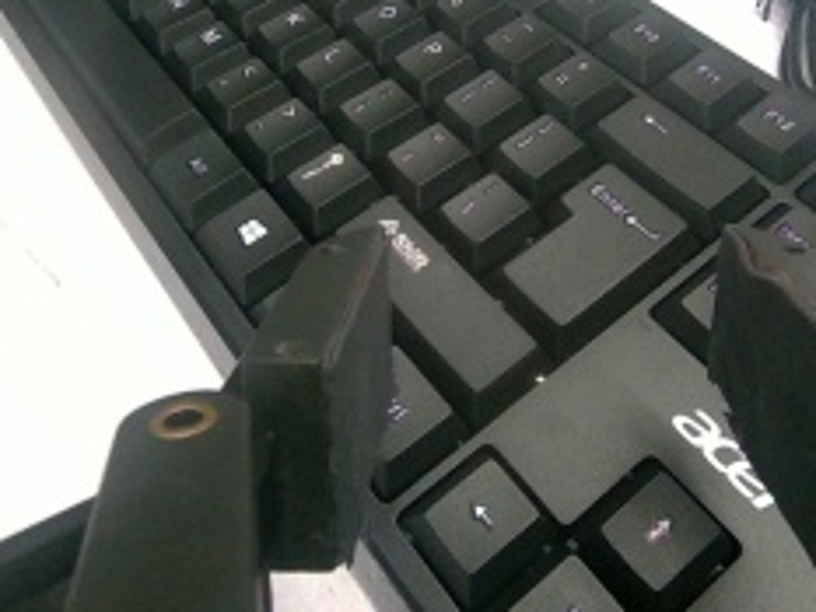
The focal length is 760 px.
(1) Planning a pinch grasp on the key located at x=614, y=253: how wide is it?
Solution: 20 millimetres.
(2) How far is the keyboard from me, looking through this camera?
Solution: 179 millimetres.
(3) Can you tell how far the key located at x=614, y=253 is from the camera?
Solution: 142 millimetres.
